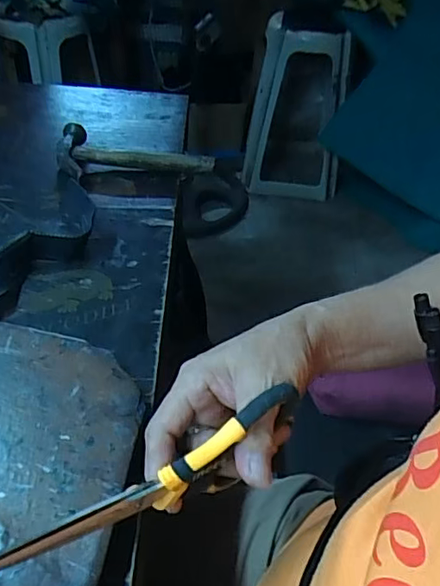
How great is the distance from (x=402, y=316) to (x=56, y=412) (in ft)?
0.796

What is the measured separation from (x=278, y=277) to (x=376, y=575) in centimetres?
144.0

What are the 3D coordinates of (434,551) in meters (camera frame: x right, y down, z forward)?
(0.083, 0.101, 0.208)

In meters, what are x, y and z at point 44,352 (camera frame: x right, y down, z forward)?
(-0.132, 0.045, 0.386)

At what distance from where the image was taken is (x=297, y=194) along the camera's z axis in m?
1.911

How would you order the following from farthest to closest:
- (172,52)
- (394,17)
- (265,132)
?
1. (172,52)
2. (265,132)
3. (394,17)

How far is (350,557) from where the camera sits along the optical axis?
264 mm

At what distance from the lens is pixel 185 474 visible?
27.2 centimetres

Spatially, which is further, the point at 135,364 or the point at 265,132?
the point at 265,132

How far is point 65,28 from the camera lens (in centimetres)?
165.2

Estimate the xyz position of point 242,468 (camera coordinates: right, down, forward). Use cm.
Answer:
(1.1, 9.3, 27.7)

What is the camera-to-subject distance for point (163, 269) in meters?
0.495

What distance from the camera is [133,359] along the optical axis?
411 millimetres

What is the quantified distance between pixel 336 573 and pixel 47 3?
193.4 centimetres

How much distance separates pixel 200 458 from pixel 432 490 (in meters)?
0.112

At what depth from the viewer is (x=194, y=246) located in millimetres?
1672

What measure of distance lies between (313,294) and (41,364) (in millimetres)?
1335

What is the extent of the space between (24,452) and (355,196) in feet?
5.466

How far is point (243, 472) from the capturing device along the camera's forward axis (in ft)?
0.903

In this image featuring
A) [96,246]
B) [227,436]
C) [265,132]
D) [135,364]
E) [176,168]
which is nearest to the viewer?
[227,436]

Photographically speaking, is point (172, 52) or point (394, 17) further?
point (172, 52)

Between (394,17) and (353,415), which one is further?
(394,17)

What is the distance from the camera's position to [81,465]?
0.324 meters
